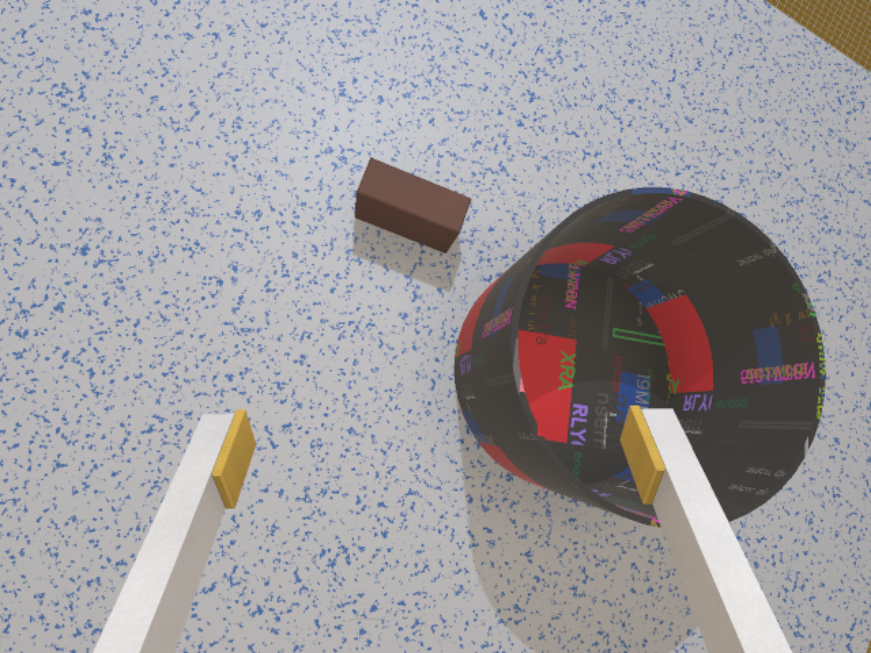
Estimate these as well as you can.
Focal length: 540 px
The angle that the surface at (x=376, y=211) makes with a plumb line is 0 degrees.
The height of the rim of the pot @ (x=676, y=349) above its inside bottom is 10.1 centimetres.
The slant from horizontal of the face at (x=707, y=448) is 90 degrees.
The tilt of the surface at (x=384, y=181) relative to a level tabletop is 0 degrees.
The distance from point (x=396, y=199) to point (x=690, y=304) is 16.3 centimetres.
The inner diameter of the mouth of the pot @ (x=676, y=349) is 12.7 centimetres.
